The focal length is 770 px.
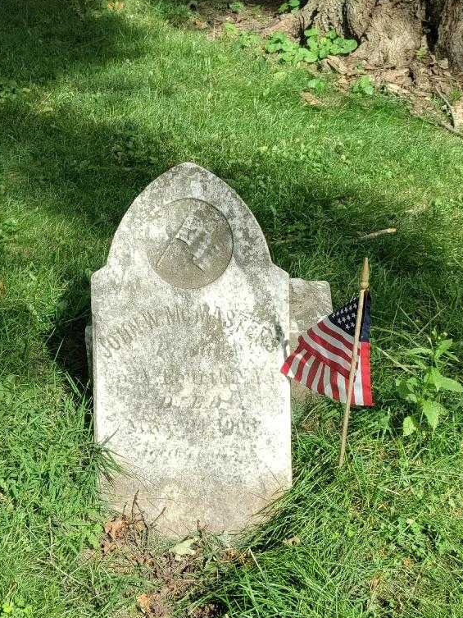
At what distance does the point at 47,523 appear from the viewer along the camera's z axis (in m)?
2.97

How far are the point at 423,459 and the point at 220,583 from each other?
0.96 metres

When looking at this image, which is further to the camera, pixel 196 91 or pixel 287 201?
pixel 196 91

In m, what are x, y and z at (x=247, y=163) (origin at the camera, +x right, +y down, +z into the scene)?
(0.10, -0.93, 5.00)

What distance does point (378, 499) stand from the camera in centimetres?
300

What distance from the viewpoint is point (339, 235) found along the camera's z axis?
4314 mm

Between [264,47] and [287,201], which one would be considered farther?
[264,47]

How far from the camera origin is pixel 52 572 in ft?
9.36

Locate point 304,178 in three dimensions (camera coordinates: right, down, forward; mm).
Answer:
(456, -814, 4869)

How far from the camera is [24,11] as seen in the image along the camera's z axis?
6.88 metres

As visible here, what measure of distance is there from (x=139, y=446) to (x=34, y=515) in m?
0.49

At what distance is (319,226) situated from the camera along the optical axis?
441cm

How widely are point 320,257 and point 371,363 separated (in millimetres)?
846

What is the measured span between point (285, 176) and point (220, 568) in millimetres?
2642

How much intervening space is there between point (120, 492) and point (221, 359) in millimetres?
698

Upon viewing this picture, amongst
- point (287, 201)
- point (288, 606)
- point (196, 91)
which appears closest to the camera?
point (288, 606)

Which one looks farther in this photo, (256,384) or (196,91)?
(196,91)

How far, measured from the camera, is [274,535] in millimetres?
3006

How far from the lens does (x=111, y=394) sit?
3073mm

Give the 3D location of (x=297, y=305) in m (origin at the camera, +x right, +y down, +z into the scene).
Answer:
(0.30, -0.01, 3.45)

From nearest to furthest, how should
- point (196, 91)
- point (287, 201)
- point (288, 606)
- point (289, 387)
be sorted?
1. point (288, 606)
2. point (289, 387)
3. point (287, 201)
4. point (196, 91)

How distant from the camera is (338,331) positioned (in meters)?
2.83

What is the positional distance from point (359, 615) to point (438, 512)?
0.55m
